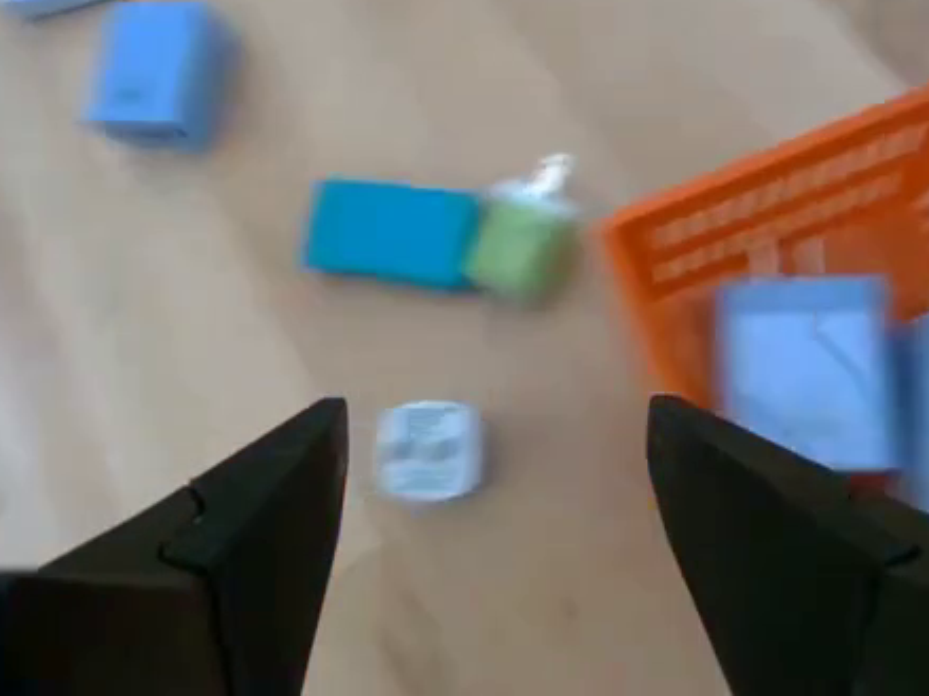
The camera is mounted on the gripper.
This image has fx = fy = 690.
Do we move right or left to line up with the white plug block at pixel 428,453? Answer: left
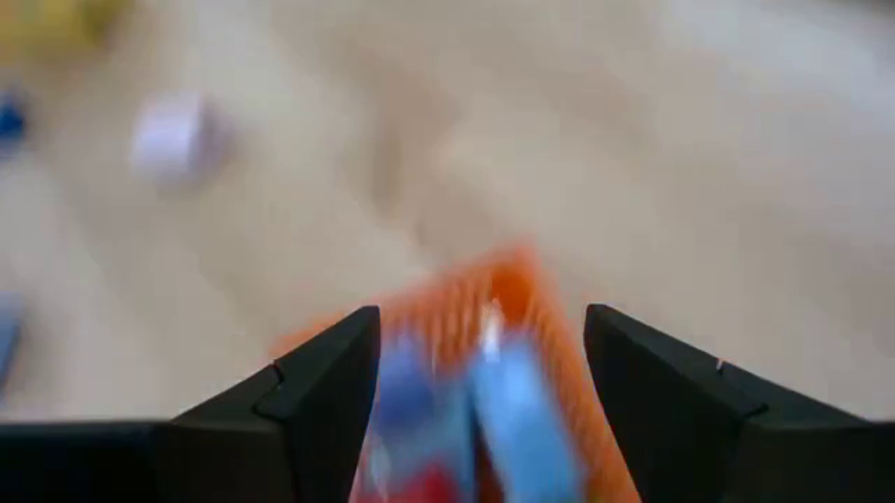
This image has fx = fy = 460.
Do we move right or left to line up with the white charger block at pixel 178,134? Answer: left
